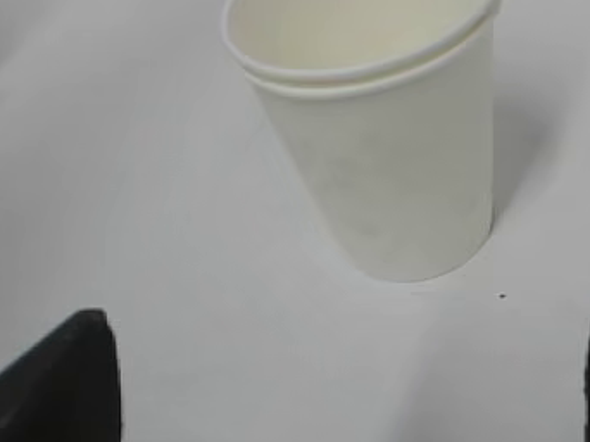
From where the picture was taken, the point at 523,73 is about 32.0 centimetres away.
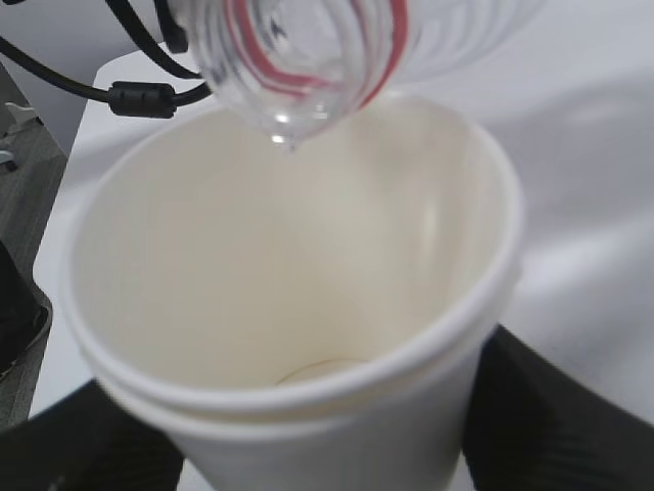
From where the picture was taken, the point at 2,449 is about 6.5 centimetres away.
